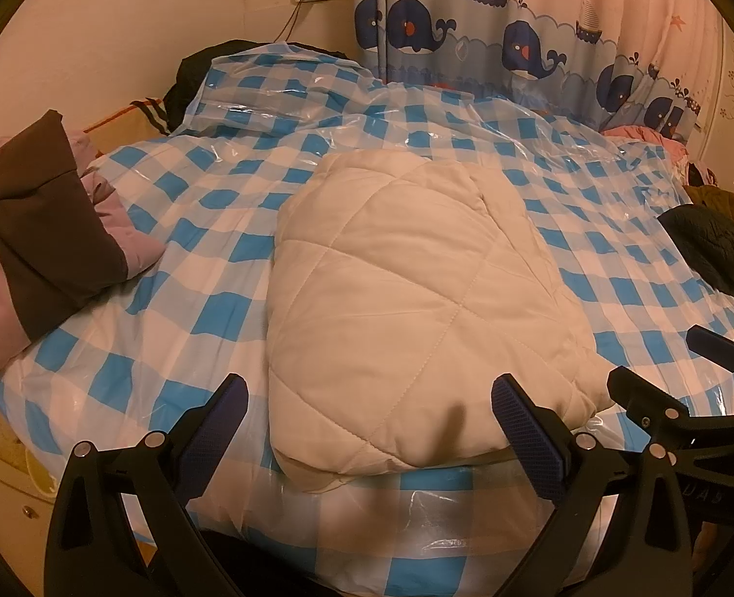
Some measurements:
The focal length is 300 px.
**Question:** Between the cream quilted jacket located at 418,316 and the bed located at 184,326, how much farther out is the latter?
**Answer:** Roughly 10.1 cm farther from the camera.

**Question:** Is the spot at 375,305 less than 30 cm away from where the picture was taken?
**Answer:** yes

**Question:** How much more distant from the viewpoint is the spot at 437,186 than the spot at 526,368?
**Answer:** Close to 8.1 cm.

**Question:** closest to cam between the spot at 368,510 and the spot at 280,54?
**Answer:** Pretty sure it's the spot at 368,510.

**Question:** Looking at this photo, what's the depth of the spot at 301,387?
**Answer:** Maybe 15.6 cm.

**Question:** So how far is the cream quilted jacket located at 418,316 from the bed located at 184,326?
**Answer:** I get 24.0 cm.

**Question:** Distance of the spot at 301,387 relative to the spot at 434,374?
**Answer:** Looks like 7.1 cm.

